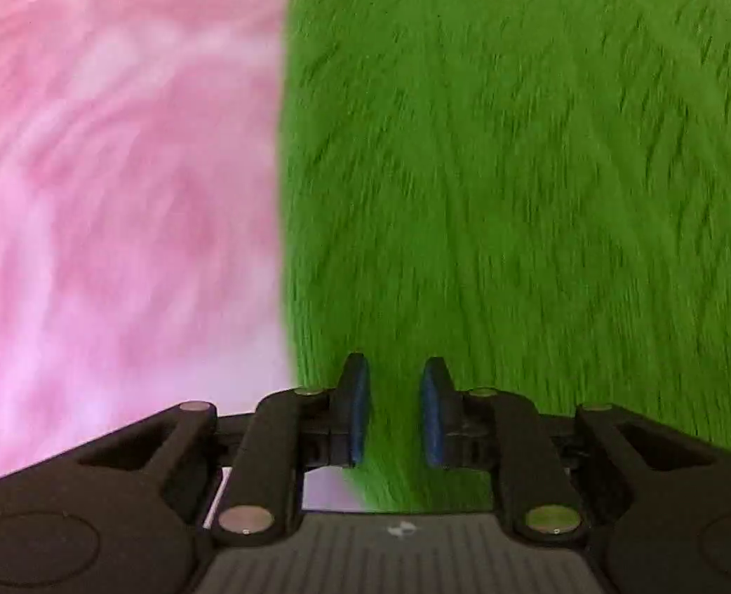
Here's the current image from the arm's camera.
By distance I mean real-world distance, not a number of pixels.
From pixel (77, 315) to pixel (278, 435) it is 11.9 centimetres.
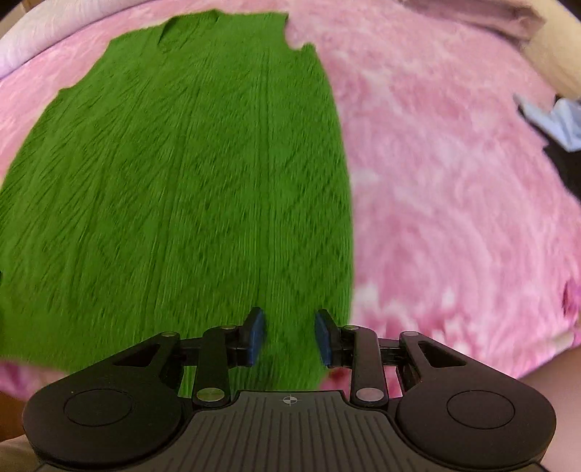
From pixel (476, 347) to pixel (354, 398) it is 16.6 centimetres.
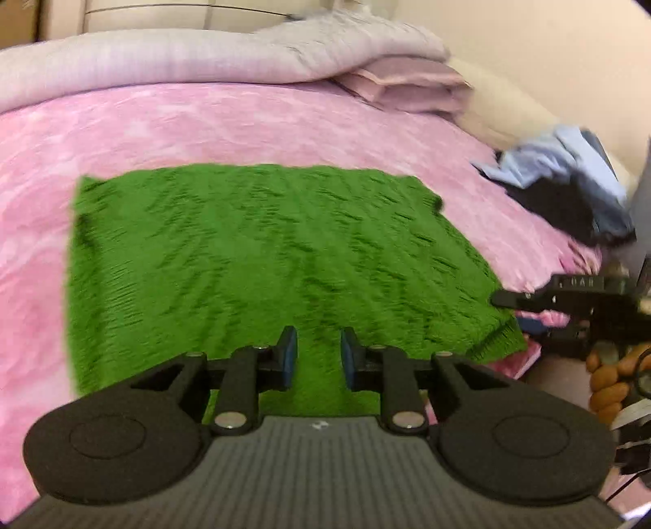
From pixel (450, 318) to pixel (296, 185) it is 18.2 centimetres.
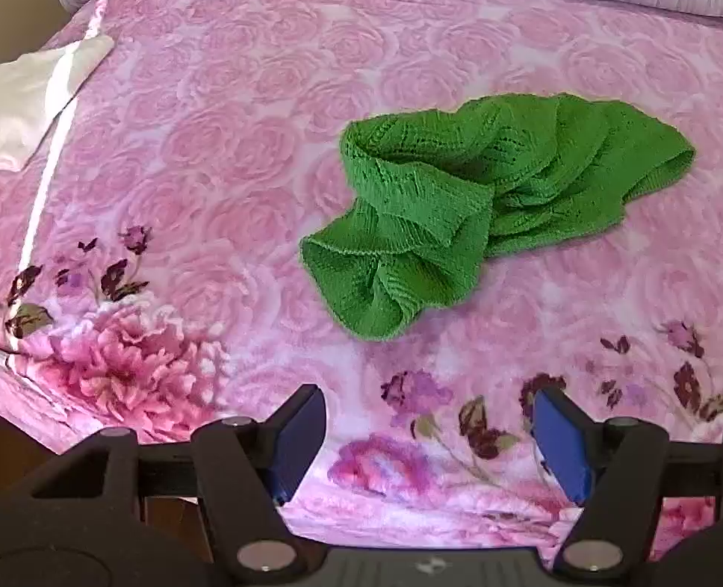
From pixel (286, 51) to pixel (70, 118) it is 37.5 centimetres.
